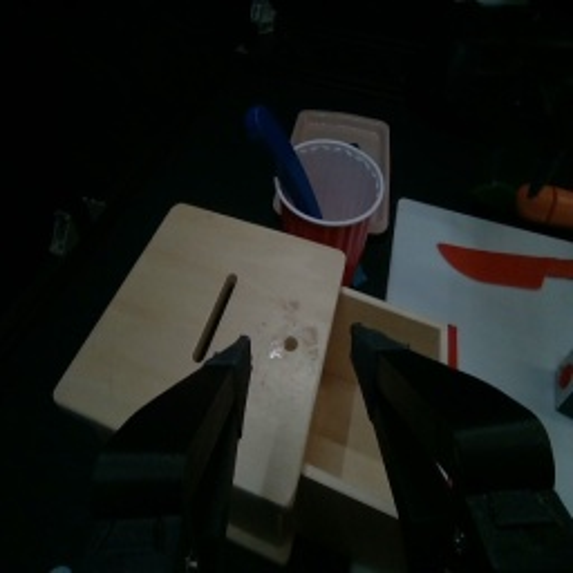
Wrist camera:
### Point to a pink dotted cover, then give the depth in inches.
no pink dotted cover visible

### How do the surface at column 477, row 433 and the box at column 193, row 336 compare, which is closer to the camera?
the surface at column 477, row 433

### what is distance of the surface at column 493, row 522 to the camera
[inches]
about 2.6 in

